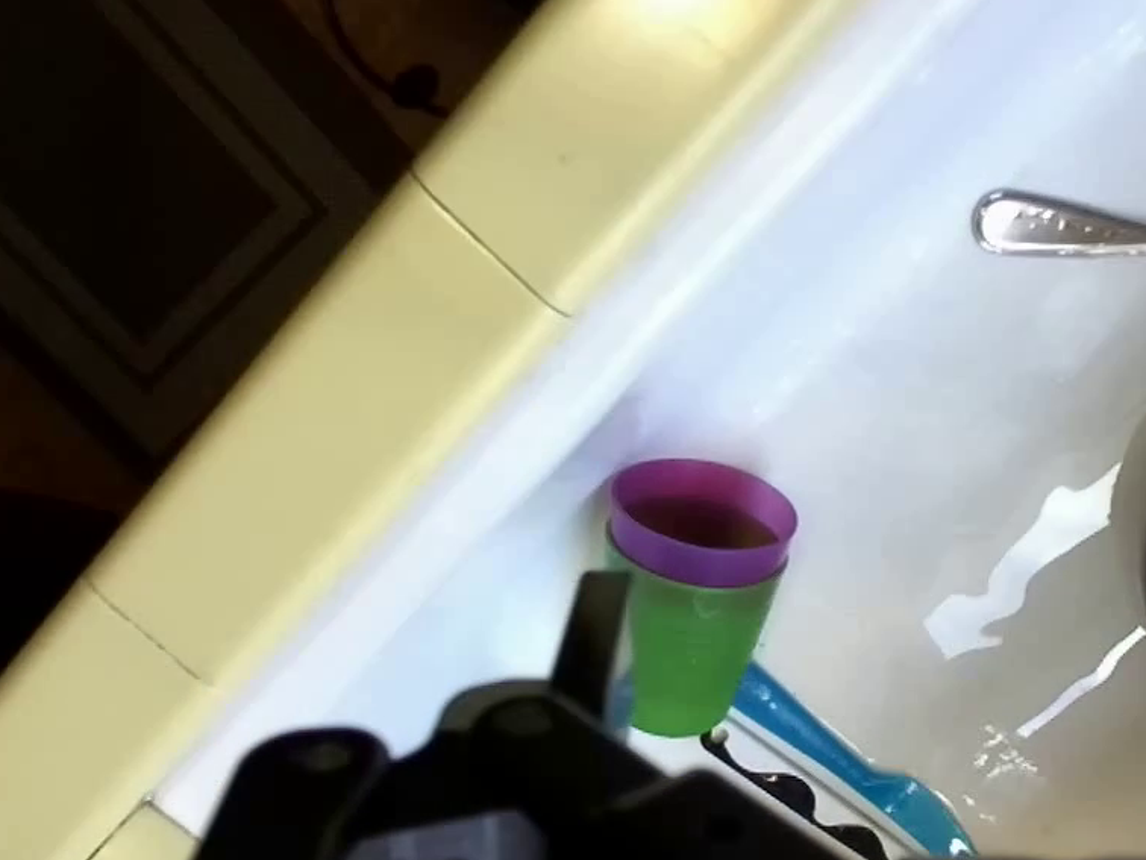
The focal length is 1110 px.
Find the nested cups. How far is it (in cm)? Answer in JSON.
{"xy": [699, 619], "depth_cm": 43.1}
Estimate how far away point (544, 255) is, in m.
0.290
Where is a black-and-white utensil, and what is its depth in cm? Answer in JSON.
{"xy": [796, 789], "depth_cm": 53.3}
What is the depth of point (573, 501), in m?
0.490
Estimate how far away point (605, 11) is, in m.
0.271
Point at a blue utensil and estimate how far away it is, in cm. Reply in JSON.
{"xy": [863, 771], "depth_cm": 52.9}
